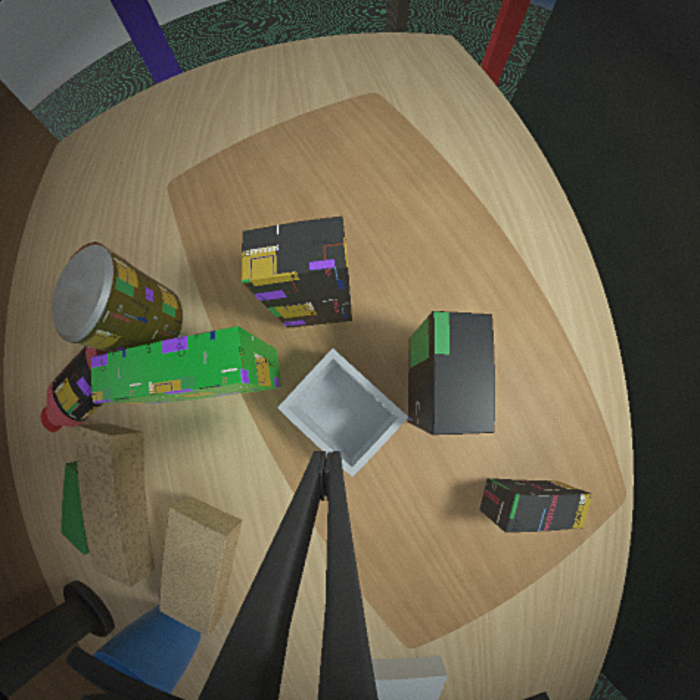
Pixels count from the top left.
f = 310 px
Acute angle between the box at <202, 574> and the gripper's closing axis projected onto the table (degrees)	73°
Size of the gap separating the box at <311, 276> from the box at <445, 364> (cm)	5.0 cm
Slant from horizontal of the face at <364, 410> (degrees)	0°
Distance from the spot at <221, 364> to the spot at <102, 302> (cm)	9.9 cm
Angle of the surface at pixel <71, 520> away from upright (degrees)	90°
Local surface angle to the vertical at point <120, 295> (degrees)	0°
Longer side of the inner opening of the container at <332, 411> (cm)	6.0 cm
